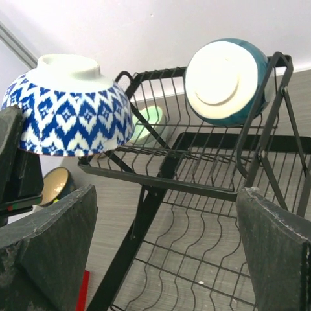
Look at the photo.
1. With the gripper opened to 20 cm, will the teal bowl at (224, 81) fit between the fingers? Yes or no?
yes
